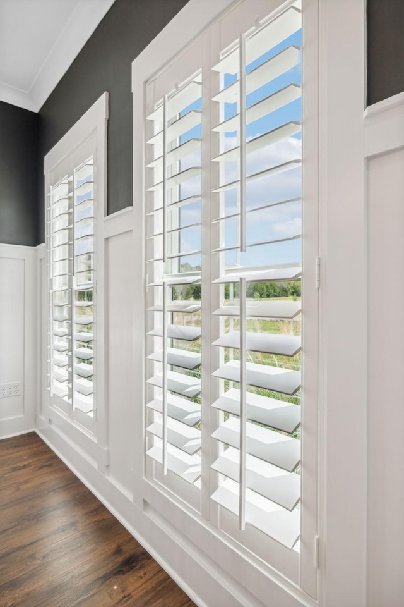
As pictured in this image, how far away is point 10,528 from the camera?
1613mm

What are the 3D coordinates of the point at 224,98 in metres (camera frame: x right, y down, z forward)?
(0.07, -0.66, 1.09)

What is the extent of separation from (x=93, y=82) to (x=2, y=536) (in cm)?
236

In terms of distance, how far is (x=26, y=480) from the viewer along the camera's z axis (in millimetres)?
2049

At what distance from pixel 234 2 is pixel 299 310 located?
3.18 ft

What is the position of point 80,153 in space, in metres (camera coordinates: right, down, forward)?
(-0.74, -0.91, 2.07)

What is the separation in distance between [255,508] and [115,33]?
215 centimetres

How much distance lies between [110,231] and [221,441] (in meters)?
1.19

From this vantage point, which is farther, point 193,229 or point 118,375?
point 118,375

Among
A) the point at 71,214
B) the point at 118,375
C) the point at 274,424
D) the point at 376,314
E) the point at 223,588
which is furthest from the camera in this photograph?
the point at 71,214

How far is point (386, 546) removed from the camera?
2.42 ft

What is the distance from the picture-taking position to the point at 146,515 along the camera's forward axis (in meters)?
1.48

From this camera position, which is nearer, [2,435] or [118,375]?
[118,375]

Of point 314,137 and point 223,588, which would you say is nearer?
point 314,137

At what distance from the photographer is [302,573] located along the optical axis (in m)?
0.89

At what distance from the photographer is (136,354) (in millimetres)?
1522

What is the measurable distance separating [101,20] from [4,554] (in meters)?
2.62

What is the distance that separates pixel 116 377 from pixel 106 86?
152 cm

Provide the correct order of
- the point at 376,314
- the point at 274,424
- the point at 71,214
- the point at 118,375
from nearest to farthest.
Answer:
the point at 376,314, the point at 274,424, the point at 118,375, the point at 71,214

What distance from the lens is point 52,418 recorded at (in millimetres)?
2502

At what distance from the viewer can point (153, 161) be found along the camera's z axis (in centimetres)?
135

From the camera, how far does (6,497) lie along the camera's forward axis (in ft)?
6.11

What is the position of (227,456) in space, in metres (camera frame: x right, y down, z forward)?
(0.08, 0.51, 1.13)
